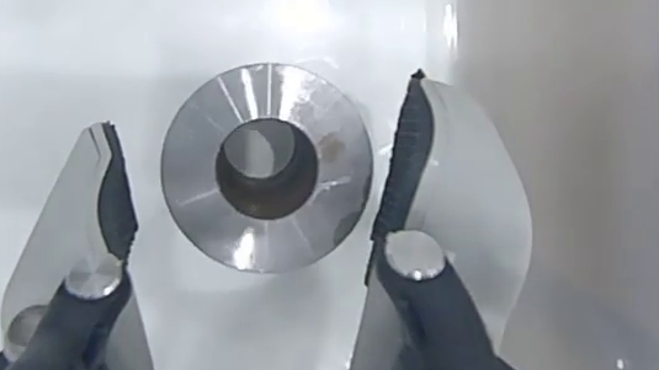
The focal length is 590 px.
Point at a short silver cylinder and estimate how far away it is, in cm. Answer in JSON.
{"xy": [266, 161], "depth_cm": 10.9}
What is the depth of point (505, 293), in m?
0.099
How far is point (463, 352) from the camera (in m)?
0.076
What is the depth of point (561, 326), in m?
0.121
